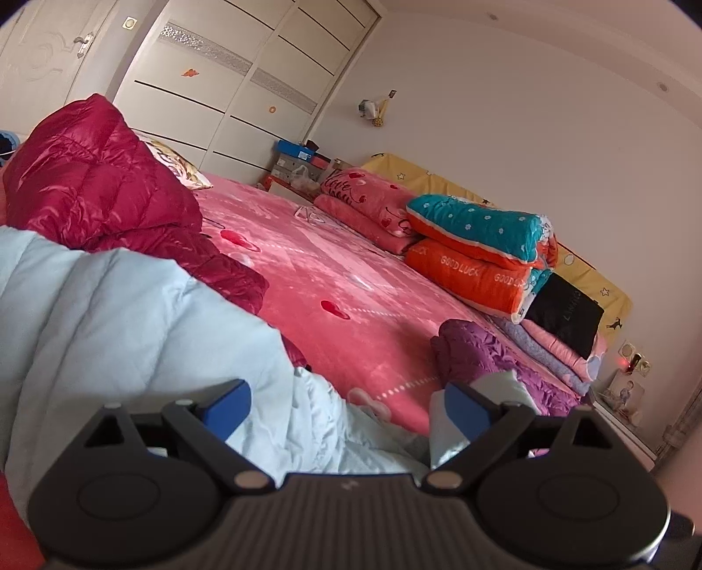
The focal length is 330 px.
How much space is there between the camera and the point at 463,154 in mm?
1821

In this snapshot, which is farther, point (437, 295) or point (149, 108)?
point (149, 108)

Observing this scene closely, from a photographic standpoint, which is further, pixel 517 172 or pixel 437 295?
pixel 517 172

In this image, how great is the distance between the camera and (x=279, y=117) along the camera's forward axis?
223.0 cm

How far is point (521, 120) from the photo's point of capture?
5.205ft

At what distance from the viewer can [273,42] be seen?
1745 millimetres

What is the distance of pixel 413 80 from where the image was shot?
6.459ft

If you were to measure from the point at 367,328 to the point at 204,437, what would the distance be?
48.5cm

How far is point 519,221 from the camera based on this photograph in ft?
3.592

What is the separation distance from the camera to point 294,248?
748 millimetres

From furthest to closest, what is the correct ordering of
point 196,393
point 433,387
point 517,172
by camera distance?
point 517,172, point 433,387, point 196,393

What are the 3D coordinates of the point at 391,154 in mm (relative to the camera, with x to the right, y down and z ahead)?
(291, -1042, 2044)

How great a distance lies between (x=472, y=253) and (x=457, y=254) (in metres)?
0.076

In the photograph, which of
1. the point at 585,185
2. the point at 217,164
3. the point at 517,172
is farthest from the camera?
the point at 217,164

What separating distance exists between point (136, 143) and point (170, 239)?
13.9 centimetres

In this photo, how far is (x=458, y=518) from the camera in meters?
0.049

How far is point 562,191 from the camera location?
1495 millimetres

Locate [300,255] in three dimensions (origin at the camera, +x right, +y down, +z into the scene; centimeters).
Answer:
(-10.7, -11.5, 71.3)

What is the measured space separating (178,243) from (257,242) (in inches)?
13.33

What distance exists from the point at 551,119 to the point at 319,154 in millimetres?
1676

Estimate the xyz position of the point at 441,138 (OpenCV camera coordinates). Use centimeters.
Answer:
(60.9, -111.9, 189.5)

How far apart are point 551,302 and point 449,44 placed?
6.622 feet

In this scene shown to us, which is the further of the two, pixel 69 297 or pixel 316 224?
pixel 316 224
